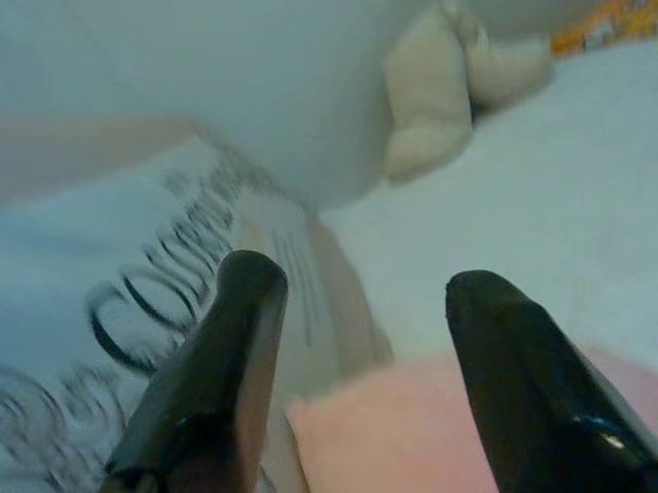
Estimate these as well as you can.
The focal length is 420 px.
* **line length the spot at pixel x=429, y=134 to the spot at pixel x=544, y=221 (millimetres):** 436
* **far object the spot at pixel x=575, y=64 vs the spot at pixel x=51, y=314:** spot at pixel x=575, y=64
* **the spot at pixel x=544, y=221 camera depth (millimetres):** 580
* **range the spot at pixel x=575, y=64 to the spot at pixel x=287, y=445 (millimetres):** 1079
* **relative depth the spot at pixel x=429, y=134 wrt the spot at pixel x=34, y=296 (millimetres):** 742
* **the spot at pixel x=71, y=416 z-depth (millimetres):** 177
